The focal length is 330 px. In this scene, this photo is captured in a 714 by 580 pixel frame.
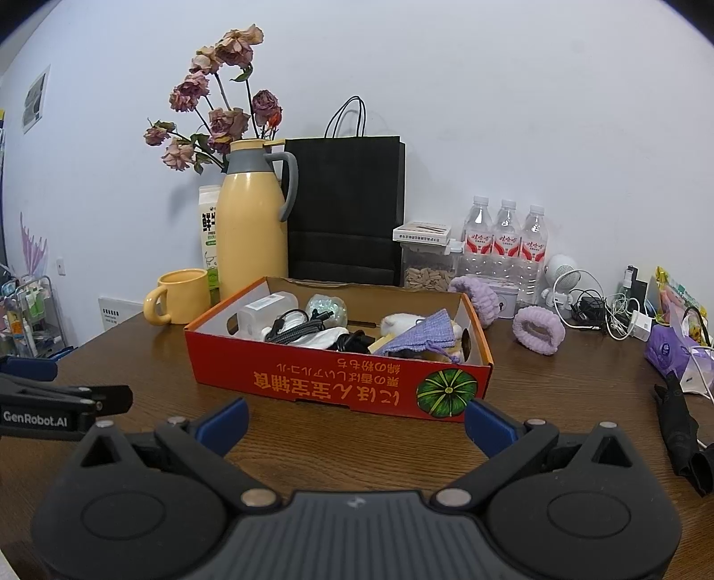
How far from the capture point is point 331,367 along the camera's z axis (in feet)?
1.035

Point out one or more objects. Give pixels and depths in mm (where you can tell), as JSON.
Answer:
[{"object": "white plush", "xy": [402, 321]}, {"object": "purple knit pouch", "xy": [422, 335], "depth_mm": 321}, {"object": "red cardboard box", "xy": [313, 379], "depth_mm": 326}, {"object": "folded black umbrella", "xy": [681, 435]}]

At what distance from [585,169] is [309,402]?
738 mm

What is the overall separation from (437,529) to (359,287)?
1.574ft

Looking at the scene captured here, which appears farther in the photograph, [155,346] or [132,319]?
[132,319]

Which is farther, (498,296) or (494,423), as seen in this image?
(498,296)

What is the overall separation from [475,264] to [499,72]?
1.486 feet

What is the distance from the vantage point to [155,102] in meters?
0.734

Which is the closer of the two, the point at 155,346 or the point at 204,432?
the point at 204,432

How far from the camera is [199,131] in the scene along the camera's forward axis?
75.0cm

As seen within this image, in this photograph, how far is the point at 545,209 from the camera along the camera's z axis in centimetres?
62.1

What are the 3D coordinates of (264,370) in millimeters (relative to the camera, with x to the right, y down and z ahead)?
(-97, 51, 334)

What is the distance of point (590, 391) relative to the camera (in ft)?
1.206

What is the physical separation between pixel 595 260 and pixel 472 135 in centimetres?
40.5

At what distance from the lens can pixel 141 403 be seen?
0.316 metres

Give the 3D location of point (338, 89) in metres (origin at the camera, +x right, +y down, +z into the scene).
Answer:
(-0.045, -0.537, 0.631)

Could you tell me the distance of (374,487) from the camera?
24.6 cm

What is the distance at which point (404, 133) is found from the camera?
0.641m
